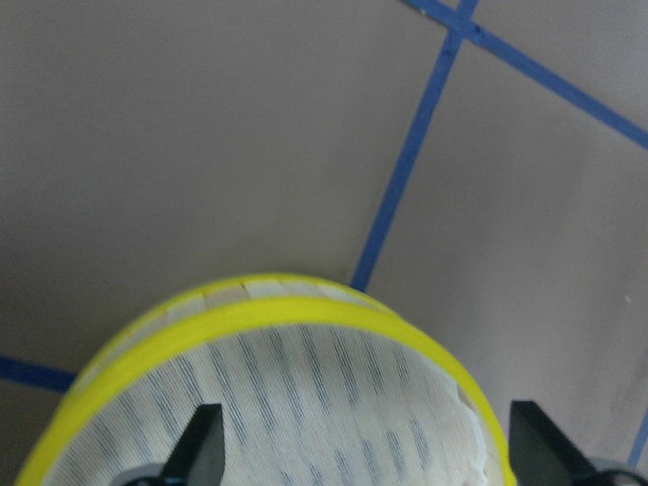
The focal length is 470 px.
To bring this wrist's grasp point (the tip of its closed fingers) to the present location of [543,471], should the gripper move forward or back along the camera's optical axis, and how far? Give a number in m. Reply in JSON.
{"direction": "back", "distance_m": 0.038}

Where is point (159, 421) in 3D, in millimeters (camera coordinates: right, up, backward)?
(-66, -70, -183)

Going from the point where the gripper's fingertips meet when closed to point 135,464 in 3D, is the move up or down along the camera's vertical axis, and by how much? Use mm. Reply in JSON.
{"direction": "down", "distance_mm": 28}

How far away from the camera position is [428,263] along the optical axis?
26.7cm

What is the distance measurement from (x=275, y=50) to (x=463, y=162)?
0.119 meters

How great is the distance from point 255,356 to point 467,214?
0.149 m

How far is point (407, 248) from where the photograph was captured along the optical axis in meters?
0.262

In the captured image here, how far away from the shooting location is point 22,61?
0.656ft

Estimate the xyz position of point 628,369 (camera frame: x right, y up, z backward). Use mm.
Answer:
(205, -87, -318)

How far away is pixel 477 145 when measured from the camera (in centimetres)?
26.7

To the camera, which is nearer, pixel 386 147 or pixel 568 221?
pixel 386 147

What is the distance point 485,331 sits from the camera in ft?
0.926

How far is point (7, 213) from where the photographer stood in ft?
0.671

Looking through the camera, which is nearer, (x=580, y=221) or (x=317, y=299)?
(x=317, y=299)

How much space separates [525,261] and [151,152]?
22.0 cm

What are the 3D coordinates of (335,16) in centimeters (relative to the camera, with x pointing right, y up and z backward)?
(0.4, 11.4, -23.6)

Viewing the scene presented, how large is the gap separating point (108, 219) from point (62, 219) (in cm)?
1.9

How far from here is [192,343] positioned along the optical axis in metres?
0.183

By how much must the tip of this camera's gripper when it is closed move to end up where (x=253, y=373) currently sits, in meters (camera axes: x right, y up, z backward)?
(-0.042, 0.005, -0.031)

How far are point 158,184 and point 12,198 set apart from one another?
0.061 meters

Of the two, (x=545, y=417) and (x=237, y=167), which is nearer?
(x=545, y=417)

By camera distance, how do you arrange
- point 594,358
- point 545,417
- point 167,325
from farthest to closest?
point 594,358 > point 167,325 > point 545,417

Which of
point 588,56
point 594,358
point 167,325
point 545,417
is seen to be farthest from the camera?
point 594,358

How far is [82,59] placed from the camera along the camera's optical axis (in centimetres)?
20.6

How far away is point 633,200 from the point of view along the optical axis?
1.000 feet

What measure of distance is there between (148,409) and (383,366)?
0.318ft

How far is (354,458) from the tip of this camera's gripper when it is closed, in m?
0.058
